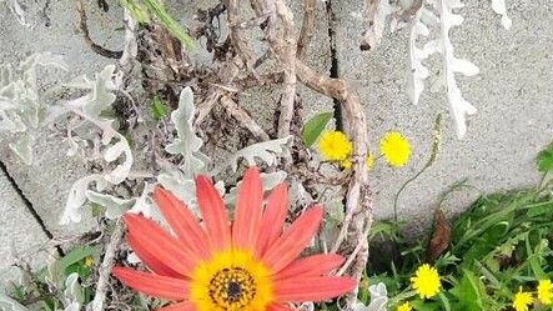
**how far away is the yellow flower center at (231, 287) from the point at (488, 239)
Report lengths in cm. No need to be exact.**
25 centimetres

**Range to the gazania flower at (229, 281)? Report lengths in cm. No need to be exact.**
43 centimetres

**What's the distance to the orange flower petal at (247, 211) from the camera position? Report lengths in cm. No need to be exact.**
43 centimetres

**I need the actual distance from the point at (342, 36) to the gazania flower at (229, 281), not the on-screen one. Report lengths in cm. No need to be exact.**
17 centimetres

